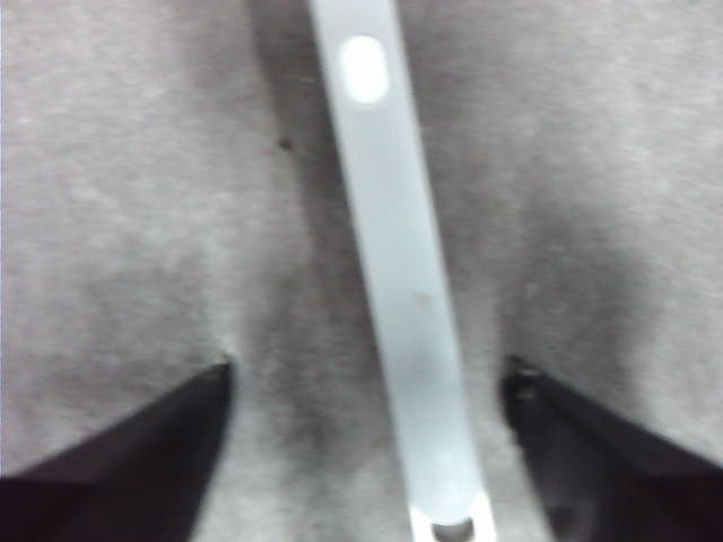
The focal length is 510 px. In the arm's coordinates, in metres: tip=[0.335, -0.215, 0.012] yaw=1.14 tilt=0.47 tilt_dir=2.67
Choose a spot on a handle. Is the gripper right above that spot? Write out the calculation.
Handle: pixel (390, 250)
Where the gripper would land: (369, 375)
Gap right in the picture ≈ 0.005 m
Gap up in the picture ≈ 0.028 m
Picture right, in the arm's axes = (cos(yaw), sin(yaw)) = (cos(1.14), sin(1.14)) = (0.418, 0.909)
Picture up, in the arm's axes = (-sin(yaw), cos(yaw)) = (-0.909, 0.418)
Move = gap right × picture right + gap up × picture up = 0.005 × (0.418, 0.909) + 0.028 × (-0.909, 0.418) = (-0.023, 0.016) m
Target = tip + move = (0.335, -0.215) + (-0.023, 0.016) = (0.312, -0.199) m
Length of the move = √((-0.023)² + 0.016²) = 0.028 m
Lined up (within 0.02 m)? 0.028 ≥ 0.02, so no
